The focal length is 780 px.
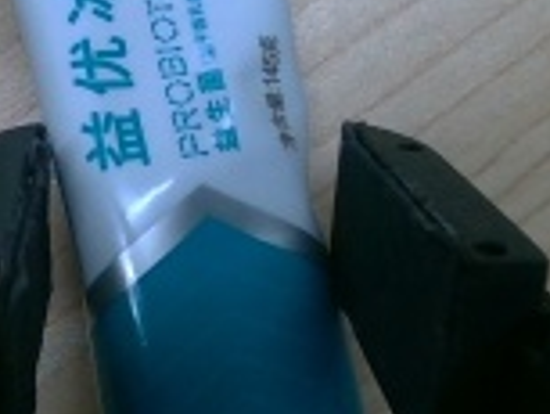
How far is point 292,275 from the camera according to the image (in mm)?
87

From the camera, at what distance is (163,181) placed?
8.4cm

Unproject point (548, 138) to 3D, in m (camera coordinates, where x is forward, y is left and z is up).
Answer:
(0.127, -0.040, 0.011)

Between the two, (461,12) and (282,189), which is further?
(461,12)

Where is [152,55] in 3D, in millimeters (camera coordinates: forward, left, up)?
(87, 14, 17)

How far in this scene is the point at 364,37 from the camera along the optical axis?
12.4 centimetres

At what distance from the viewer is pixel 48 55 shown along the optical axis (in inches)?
3.38

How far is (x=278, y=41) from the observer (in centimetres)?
9.3

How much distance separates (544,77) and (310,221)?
0.056m

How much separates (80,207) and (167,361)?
0.019 meters

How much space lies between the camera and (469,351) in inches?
3.00

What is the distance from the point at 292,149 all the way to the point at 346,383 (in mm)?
26

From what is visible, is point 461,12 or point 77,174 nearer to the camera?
point 77,174

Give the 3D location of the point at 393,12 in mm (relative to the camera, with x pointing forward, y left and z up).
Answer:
(125, -18, 30)

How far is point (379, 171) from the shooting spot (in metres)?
0.086

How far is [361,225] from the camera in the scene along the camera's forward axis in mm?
88

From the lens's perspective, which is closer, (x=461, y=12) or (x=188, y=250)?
(x=188, y=250)

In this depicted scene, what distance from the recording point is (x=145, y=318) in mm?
81

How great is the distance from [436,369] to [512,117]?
0.198 ft
